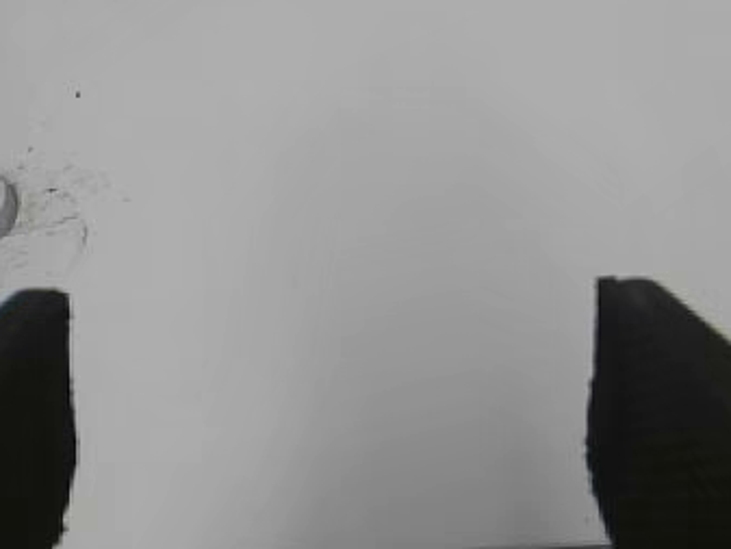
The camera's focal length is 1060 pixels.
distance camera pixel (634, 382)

Pixel (634, 382) sits 10.7 centimeters from the camera.

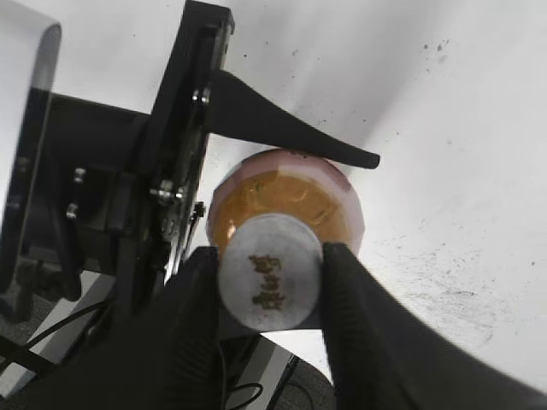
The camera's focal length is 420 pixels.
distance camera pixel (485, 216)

Pixel (485, 216) sits 30.6 centimeters from the camera.

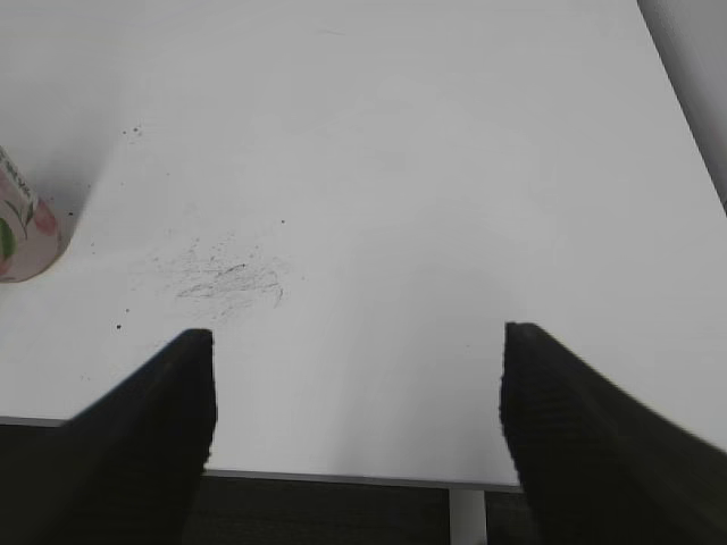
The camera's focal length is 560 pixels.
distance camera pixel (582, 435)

Pixel (582, 435) sits 8.3 centimeters from the camera.

